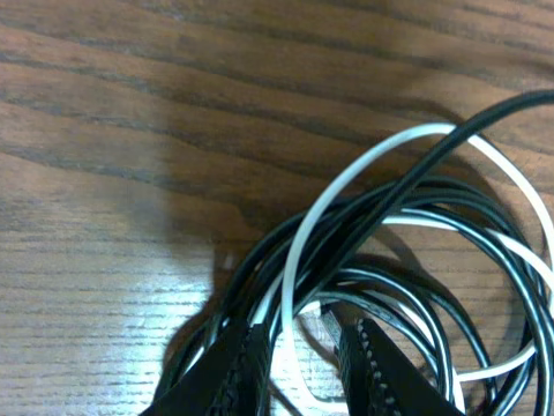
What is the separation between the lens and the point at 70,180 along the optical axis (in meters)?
0.114

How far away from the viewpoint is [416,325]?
0.127 metres

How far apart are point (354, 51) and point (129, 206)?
3.33 inches

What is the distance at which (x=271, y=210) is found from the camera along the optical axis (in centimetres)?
12.2

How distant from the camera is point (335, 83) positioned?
0.117 meters

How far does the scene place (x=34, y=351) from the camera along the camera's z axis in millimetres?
122

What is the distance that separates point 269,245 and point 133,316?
0.163 ft

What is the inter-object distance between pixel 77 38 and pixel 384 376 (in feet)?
0.379

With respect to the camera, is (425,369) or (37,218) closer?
(37,218)

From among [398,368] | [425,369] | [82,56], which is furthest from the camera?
[425,369]

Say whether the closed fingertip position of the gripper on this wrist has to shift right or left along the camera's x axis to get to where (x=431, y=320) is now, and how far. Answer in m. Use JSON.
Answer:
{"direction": "right", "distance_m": 0.046}

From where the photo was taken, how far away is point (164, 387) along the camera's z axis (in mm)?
124

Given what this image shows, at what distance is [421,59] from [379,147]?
33mm

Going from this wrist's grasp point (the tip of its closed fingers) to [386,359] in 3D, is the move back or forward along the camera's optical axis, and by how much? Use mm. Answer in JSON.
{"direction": "back", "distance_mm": 24}

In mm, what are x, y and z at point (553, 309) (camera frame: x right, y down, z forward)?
(99, 36, 127)

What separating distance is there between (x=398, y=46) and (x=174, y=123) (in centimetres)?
7.4

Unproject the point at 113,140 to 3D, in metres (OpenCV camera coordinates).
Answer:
(-0.048, -0.020, 0.114)

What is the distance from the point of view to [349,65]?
117 millimetres

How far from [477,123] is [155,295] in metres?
0.118

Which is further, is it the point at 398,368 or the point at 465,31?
the point at 465,31

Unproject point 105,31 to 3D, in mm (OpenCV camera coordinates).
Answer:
(-48, -49, 108)

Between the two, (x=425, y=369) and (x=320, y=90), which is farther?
(x=425, y=369)

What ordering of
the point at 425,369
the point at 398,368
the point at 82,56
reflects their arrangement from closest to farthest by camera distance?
the point at 398,368, the point at 82,56, the point at 425,369

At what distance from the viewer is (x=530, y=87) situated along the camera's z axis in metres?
0.124

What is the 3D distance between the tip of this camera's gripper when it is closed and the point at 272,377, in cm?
4.5

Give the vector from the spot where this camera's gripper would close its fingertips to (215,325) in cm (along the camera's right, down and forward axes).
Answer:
(-2.4, 0.1, 1.9)

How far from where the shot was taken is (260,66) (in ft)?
0.374
